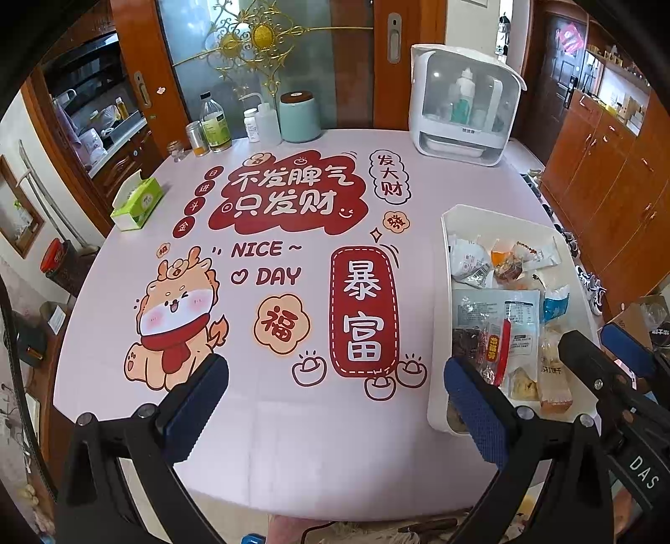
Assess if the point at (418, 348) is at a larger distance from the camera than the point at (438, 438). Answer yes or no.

yes

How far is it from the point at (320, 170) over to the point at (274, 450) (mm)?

approximately 542 mm

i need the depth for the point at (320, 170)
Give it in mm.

approximately 544 mm

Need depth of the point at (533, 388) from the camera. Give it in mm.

approximately 236 mm

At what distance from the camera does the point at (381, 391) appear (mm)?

approximately 295 mm

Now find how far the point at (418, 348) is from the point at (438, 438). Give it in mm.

approximately 124 mm

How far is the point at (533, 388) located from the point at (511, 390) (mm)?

approximately 33 mm

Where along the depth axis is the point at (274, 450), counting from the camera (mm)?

approximately 259 mm

